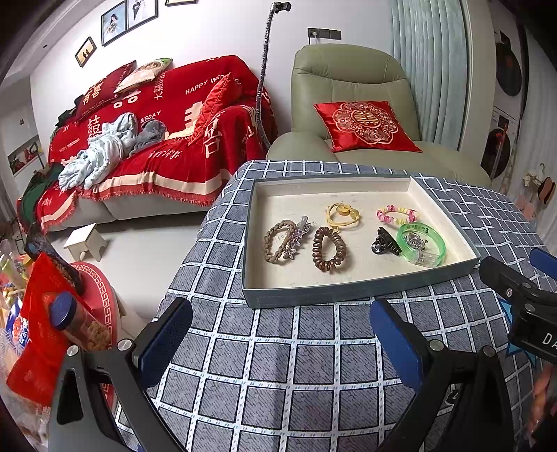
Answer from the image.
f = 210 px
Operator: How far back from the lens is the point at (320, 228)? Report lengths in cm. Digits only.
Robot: 25.6
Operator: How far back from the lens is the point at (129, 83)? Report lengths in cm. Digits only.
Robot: 96.9
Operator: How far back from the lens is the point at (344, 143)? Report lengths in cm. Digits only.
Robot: 79.8
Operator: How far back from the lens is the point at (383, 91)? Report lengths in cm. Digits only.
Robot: 92.9
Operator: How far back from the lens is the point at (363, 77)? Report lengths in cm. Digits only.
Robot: 91.6
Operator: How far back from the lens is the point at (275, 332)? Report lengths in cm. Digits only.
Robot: 18.6
